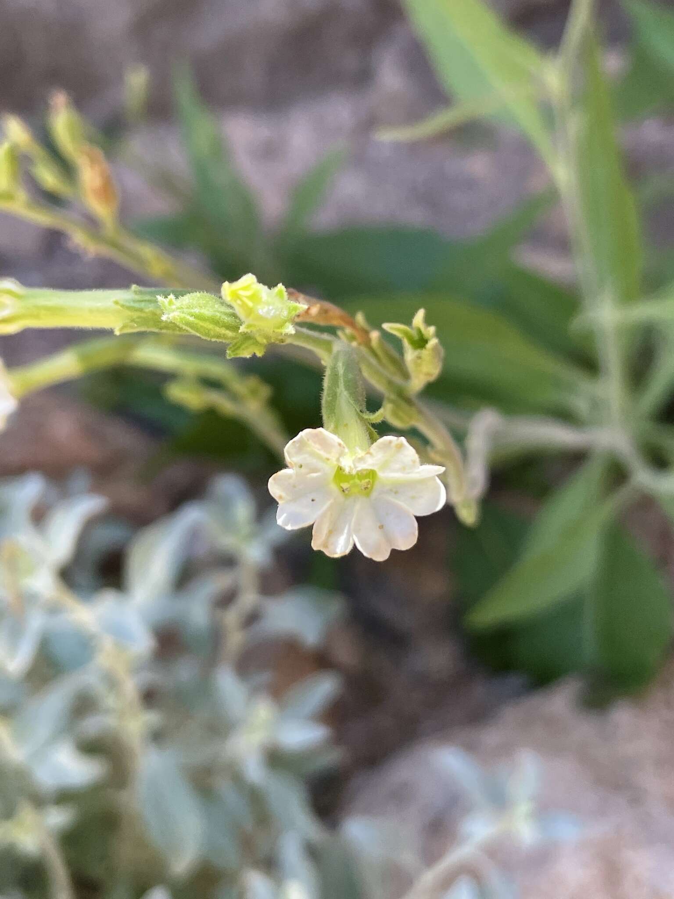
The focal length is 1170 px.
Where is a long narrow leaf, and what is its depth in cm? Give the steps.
Pixel: (216, 177)
Edge pixels: (179, 73), (249, 267)
Apparent size = √((249 - 179)² + (267 - 73)²) = 206 px
Real size ≈ 2.8 cm
Depth = focal length · real size / apparent size = 1170 · 2.8 / 206 = 15.9 cm
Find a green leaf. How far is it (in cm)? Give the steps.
Pixel: (597, 178)
Edge pixels: (578, 5), (614, 305)
Apparent size = √((614 - 578)² + (305 - 5)²) = 302 px
Real size ≈ 3.1 cm
Depth = focal length · real size / apparent size = 1170 · 3.1 / 302 = 12.0 cm
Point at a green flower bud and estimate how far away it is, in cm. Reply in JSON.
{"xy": [420, 350], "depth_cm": 7.3}
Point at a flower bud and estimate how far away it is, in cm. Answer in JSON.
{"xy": [97, 185], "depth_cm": 10.0}
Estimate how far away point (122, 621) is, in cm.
10.5
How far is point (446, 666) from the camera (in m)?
0.158
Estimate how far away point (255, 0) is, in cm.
18.7
